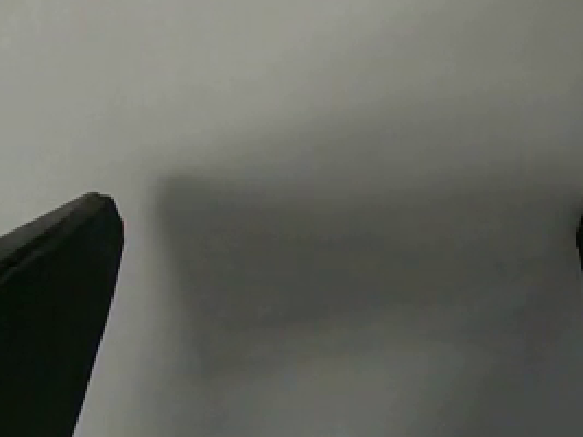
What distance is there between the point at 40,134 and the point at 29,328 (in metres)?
0.062

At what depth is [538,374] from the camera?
0.517 feet

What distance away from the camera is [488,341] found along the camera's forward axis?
0.520ft

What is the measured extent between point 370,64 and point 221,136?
31mm

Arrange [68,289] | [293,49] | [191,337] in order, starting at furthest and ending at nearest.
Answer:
[191,337] → [293,49] → [68,289]

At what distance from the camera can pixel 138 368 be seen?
0.180 meters

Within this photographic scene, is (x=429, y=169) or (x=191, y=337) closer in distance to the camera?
(x=429, y=169)

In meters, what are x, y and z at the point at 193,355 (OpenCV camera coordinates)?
(-0.019, 0.026, 0.175)

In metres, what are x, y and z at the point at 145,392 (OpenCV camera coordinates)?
(-0.029, 0.034, 0.181)

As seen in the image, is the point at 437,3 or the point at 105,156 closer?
the point at 437,3

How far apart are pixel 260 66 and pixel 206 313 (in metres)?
0.050

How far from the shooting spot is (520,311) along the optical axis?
15.5cm

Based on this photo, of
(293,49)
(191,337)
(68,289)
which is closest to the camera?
(68,289)

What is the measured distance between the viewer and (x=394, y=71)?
14.9cm

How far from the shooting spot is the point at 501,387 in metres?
0.160

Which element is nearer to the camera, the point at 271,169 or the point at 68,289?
the point at 68,289

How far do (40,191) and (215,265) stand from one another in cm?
3.8

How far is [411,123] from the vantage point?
151mm

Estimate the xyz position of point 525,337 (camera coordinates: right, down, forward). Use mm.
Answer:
(43, 22, 156)

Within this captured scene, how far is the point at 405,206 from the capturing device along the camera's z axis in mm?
155

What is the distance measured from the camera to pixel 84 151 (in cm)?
16.9

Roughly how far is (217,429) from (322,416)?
0.87 inches

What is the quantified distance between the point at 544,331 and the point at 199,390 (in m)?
0.069
